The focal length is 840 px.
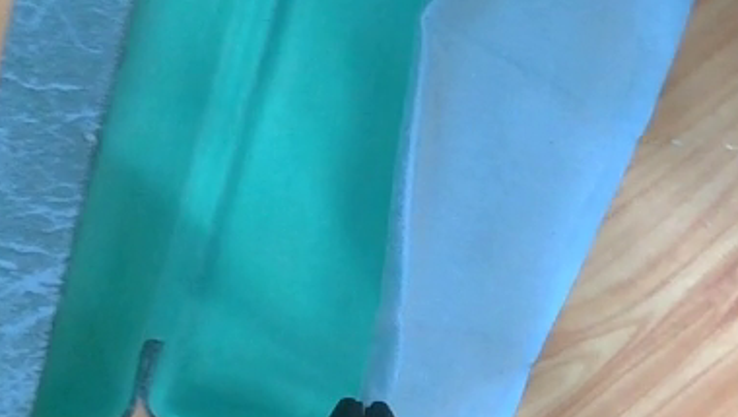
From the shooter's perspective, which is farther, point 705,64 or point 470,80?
point 705,64

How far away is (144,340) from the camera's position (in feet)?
0.591

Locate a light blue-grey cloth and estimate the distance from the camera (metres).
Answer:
(535, 130), 0.176 metres

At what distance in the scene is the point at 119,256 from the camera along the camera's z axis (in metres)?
0.152

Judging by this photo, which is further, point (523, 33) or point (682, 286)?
point (682, 286)

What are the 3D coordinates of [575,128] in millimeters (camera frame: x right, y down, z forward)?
(44, -16, 181)

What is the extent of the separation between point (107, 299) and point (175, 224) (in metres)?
0.029

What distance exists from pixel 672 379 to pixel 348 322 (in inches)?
3.25

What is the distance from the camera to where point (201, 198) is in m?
0.181

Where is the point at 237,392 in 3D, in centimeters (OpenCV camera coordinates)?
(-3.0, 4.3, 19.0)

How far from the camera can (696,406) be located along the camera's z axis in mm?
204

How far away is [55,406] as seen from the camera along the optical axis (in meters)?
0.131

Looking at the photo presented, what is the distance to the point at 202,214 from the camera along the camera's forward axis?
0.183 meters

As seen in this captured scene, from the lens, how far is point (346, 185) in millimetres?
191

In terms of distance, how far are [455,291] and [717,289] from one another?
0.073 meters

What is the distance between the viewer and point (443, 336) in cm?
17.3

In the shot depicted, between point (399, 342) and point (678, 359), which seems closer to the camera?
point (399, 342)

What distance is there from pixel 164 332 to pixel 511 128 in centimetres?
8.6
